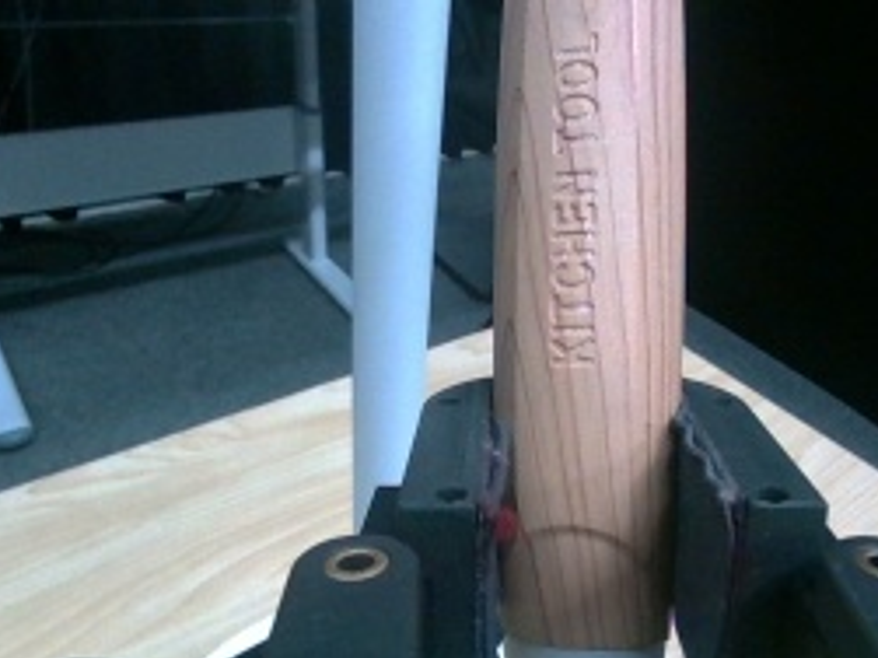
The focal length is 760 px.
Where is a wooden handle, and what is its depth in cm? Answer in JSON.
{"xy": [592, 201], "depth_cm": 9.4}
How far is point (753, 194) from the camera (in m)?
1.398
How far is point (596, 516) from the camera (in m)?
0.095
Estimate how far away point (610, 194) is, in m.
0.094
